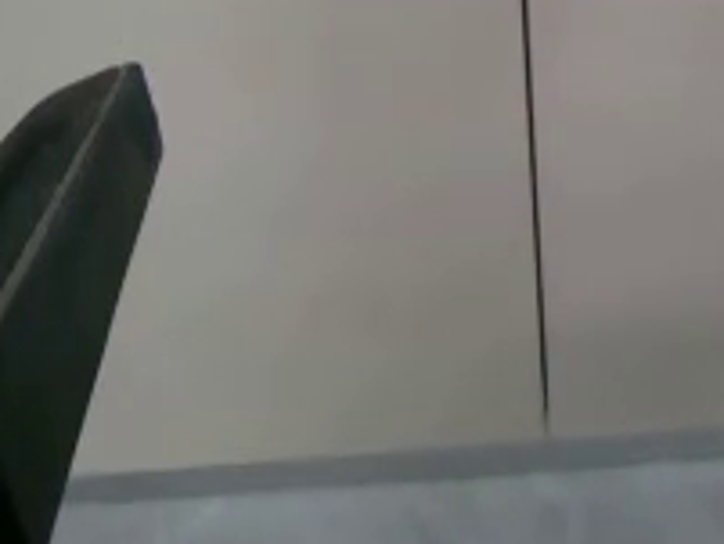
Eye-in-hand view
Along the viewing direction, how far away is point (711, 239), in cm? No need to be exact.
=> 59 centimeters.
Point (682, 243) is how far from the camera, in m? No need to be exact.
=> 0.59 meters.
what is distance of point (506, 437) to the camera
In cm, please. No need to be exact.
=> 72 centimeters.
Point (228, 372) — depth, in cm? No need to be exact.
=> 67 centimeters.
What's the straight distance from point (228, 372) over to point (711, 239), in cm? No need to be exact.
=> 28 centimeters.
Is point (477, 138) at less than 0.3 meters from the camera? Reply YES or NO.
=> NO.
